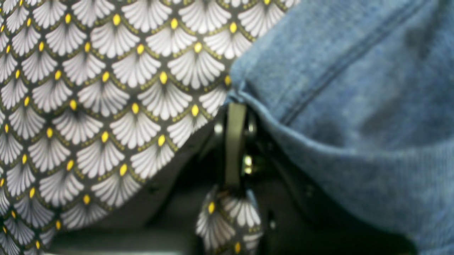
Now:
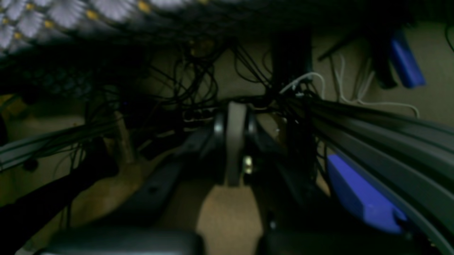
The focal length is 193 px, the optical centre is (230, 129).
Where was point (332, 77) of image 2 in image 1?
hidden
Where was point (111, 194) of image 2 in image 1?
out of view
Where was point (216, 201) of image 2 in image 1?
out of view
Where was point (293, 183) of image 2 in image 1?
on the gripper
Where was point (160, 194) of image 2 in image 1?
on the gripper
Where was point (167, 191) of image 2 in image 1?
on the gripper
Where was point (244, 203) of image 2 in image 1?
out of view
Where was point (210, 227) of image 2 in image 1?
out of view
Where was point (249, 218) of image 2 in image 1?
out of view
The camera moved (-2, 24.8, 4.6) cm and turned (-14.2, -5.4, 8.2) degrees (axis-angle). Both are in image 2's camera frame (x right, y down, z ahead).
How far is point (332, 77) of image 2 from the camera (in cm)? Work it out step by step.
Same point in image 1: hidden, so can't triangulate
Estimated depth ≈ 83.2 cm
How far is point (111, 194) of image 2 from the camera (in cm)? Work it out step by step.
Same point in image 1: out of view, so can't triangulate
Estimated depth ≈ 113.9 cm
